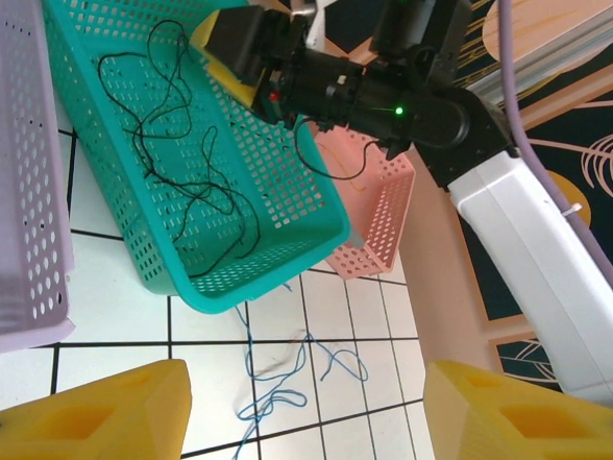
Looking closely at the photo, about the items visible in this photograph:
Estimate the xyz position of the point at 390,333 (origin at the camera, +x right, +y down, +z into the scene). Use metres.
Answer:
(0.139, 0.171, 0.686)

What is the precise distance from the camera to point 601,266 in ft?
0.91

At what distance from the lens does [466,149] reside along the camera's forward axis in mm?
294

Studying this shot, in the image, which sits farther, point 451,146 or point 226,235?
point 226,235

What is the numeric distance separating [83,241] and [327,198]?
27.1 cm

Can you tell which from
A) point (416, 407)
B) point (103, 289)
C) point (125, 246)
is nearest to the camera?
point (103, 289)

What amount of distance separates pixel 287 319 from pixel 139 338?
19.6 centimetres

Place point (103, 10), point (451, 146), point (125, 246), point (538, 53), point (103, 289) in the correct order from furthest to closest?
point (538, 53)
point (103, 10)
point (125, 246)
point (103, 289)
point (451, 146)

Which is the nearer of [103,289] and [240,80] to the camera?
[240,80]

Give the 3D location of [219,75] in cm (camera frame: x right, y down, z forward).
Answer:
(-8.6, -15.2, 40.3)

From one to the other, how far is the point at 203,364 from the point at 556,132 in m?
0.68

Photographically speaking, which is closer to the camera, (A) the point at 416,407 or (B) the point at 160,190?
(B) the point at 160,190

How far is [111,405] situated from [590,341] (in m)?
0.30

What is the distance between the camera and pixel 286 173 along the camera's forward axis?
52.7 cm

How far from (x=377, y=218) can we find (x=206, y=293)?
0.44 metres

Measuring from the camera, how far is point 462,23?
0.32 m

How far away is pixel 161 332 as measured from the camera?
0.39 metres

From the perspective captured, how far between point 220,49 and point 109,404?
12.42 inches

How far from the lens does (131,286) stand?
0.39m

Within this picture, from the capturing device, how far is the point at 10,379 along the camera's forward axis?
0.30 m

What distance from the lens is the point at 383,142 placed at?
1.140ft

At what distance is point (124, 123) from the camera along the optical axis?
442 mm

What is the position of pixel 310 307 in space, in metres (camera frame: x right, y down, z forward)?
(0.005, 0.105, 0.564)
